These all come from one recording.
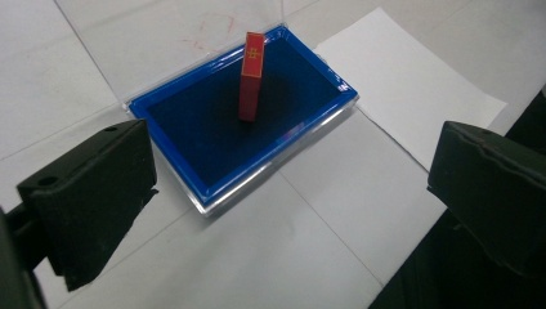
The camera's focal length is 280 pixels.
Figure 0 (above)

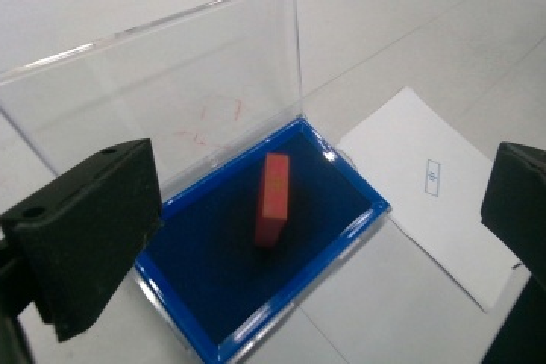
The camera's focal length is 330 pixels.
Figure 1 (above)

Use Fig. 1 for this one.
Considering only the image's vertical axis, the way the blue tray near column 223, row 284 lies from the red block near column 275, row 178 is down.
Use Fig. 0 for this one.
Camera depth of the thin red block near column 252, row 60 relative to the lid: closer.
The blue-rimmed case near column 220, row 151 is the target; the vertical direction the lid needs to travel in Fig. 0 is down.
